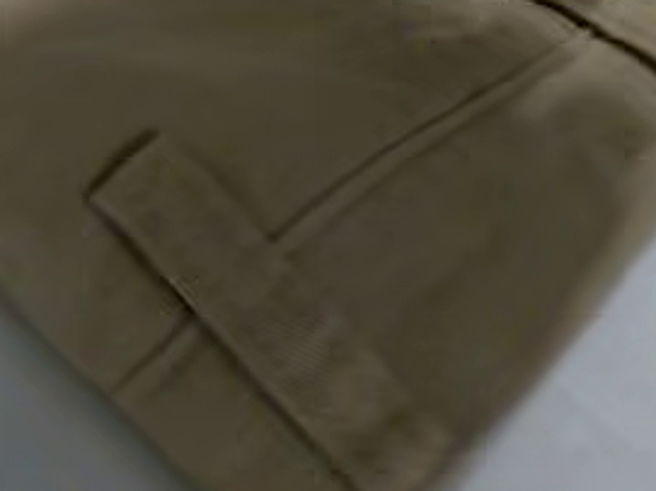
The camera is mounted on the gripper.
Pixel (509, 385) closer than 9 centimetres to the lens?
no
Depth reading at pixel (434, 308), in cm? A rough figure will do.
18 centimetres
Pixel (557, 378) and pixel (73, 465): which is further from the camera?
pixel (557, 378)
